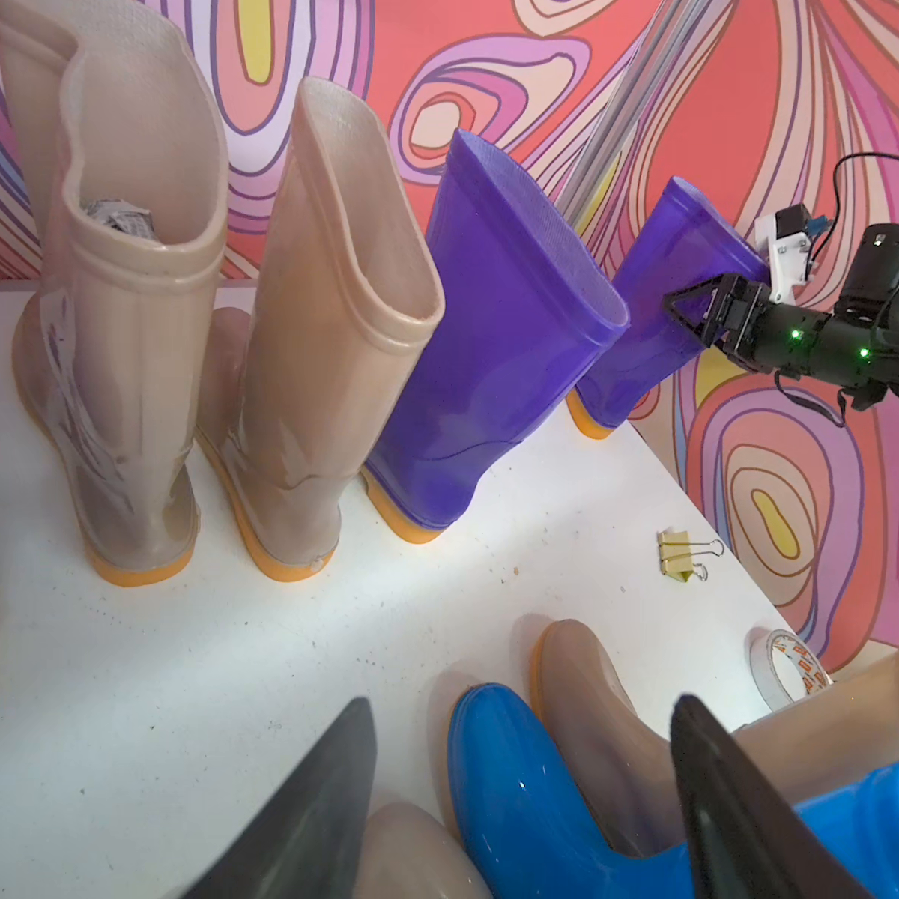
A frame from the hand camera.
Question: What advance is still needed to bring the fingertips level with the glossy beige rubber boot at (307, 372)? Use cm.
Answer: 16.2

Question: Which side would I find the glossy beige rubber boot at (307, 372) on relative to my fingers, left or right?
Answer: left

